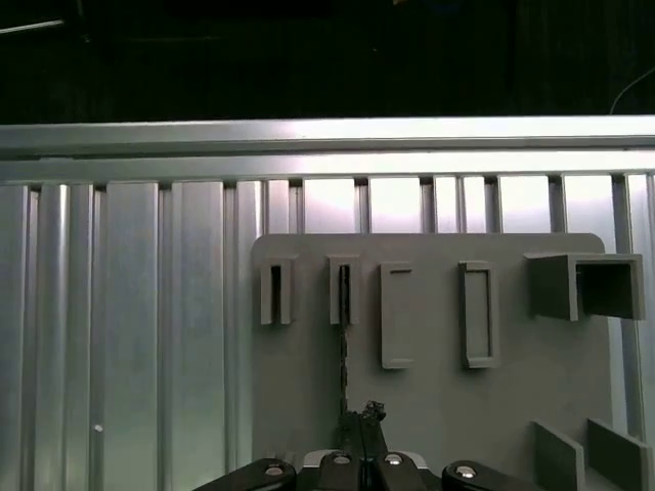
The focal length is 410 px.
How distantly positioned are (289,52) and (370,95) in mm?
239

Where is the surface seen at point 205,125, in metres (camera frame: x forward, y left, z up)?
(0.242, 0.072, 0.075)

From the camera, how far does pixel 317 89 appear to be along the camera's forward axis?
103.8 centimetres

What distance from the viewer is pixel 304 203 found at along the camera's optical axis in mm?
242

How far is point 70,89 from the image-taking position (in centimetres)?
102.1

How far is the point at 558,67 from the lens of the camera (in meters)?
1.067

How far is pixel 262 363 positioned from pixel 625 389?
218 mm

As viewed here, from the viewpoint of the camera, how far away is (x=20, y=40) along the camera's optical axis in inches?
40.20

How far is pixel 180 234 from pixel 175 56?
38.65 inches

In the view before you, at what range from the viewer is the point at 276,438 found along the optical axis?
9.07 inches

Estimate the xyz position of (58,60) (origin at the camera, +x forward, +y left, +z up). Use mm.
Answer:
(1023, 682, 486)

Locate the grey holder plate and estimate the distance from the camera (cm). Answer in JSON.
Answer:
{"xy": [431, 388], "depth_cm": 23.2}

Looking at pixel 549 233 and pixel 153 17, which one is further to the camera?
pixel 153 17

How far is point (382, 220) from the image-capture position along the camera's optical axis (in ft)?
0.796

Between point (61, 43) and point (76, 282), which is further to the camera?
point (61, 43)

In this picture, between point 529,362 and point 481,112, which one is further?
point 481,112

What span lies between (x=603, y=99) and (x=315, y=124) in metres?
1.159

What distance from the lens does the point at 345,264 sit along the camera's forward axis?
213 mm
